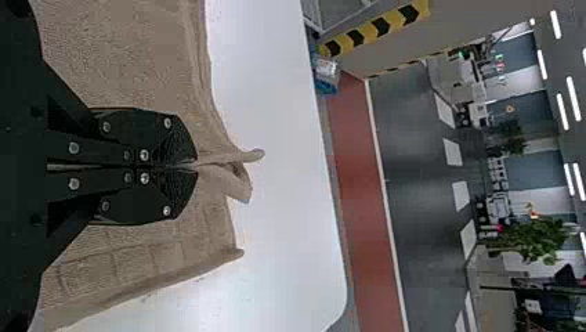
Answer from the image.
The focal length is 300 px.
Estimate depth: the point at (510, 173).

Maybe 445.7 inches.

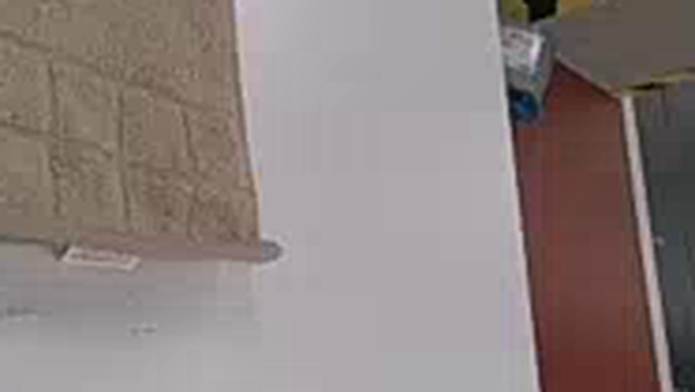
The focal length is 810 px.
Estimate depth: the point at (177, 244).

Maybe 10.7 inches.

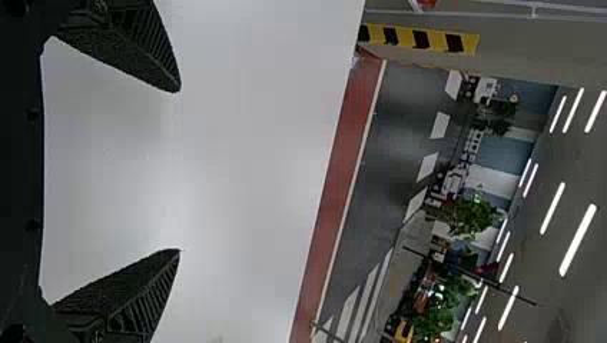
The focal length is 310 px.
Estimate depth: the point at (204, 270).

Maybe 13.4 inches.

